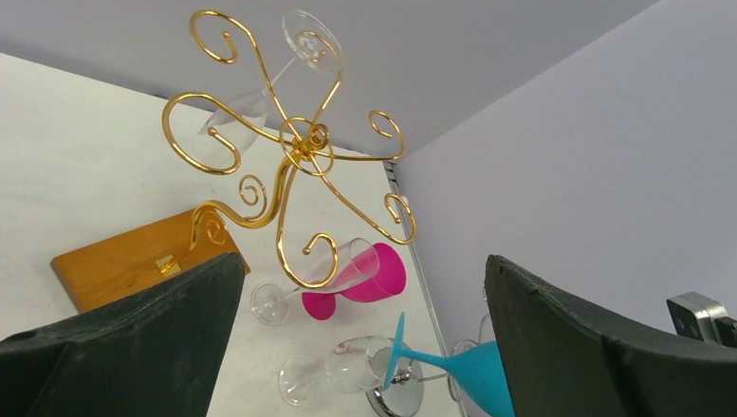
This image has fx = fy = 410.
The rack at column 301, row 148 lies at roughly 0.35 m from the camera.
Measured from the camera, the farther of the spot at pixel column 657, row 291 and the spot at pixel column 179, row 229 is the spot at pixel column 657, row 291.
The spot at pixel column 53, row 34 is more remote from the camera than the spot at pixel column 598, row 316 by 0.44 m.
